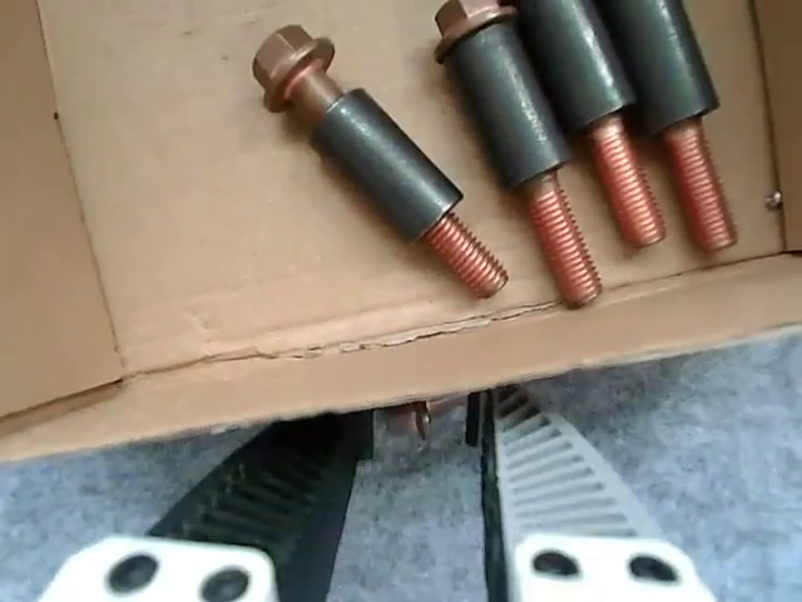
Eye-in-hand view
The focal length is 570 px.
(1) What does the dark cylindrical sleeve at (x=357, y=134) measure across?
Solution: 1.4 centimeters
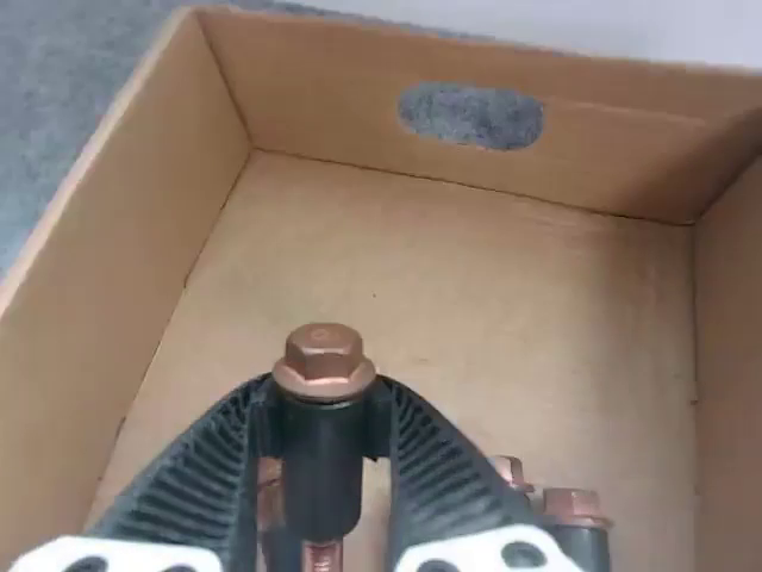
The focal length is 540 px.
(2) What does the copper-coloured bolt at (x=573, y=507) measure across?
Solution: 1.6 centimeters
